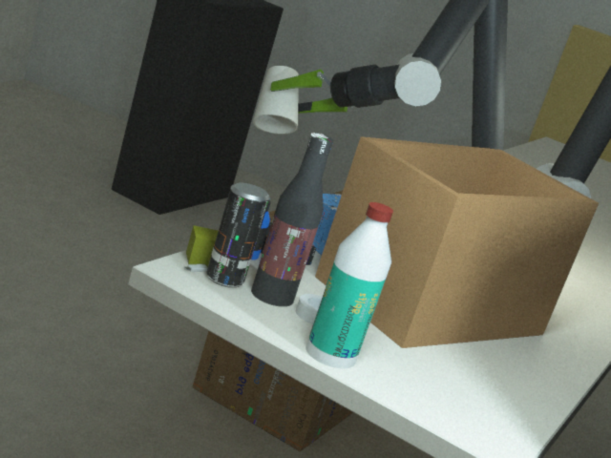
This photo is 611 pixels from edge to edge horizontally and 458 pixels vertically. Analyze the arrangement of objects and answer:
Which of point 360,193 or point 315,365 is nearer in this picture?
point 315,365

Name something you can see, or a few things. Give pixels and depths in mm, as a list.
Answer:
- bottle (352, 291): 1176 mm

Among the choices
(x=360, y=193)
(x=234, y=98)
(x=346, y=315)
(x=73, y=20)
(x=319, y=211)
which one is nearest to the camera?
(x=346, y=315)

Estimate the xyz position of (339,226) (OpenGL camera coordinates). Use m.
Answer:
(0.048, 0.003, -1.416)

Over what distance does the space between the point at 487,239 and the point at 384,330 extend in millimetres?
184

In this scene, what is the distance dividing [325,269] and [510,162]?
1.137 ft

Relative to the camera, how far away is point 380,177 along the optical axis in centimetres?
135.2

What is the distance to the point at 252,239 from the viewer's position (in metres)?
1.315

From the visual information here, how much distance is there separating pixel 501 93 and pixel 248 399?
121.9 cm

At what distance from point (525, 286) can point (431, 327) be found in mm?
177

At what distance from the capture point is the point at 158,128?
371.3 centimetres

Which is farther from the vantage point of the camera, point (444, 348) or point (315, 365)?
point (444, 348)

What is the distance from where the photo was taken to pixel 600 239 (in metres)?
2.103

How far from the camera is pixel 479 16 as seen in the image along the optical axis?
1681 mm

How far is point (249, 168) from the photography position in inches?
180.50

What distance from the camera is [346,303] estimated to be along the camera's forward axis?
1182 millimetres

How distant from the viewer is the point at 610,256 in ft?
6.598

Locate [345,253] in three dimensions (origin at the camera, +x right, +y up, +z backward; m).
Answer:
(0.047, -0.029, -1.174)
